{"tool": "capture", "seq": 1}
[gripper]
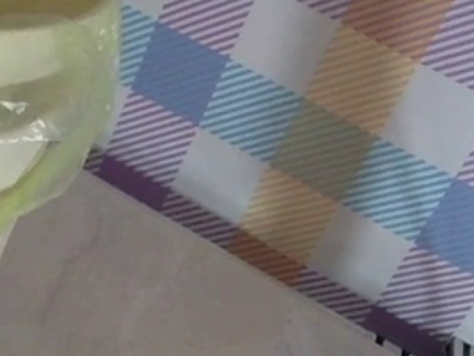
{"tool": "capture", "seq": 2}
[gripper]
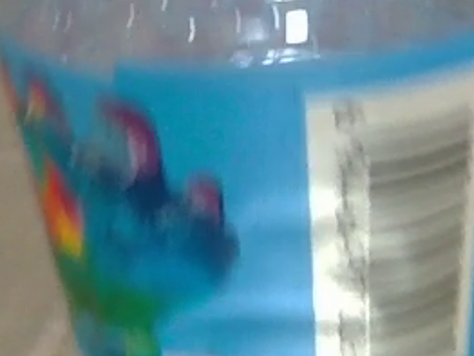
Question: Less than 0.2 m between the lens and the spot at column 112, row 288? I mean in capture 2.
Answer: Yes

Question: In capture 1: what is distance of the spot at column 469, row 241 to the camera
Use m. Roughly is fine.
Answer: I'd say 0.74 m.

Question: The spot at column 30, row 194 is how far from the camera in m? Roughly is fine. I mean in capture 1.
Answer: The spot at column 30, row 194 sits about 0.34 m away.

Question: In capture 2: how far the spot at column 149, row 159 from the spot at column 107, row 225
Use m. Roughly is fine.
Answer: Around 0.01 m, point to point.

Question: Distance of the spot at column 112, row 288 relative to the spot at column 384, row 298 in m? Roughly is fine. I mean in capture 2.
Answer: 0.03 m or so.

